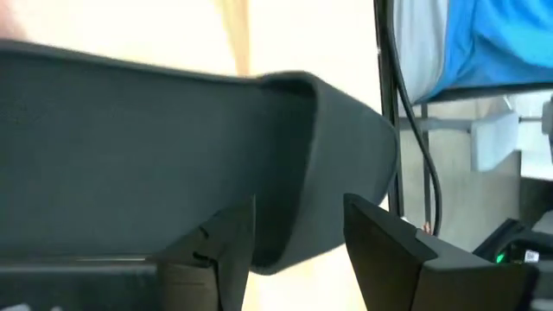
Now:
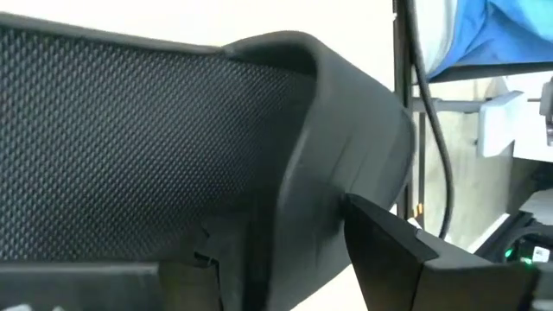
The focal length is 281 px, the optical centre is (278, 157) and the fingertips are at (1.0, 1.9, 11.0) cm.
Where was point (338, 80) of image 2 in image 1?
[333, 106]
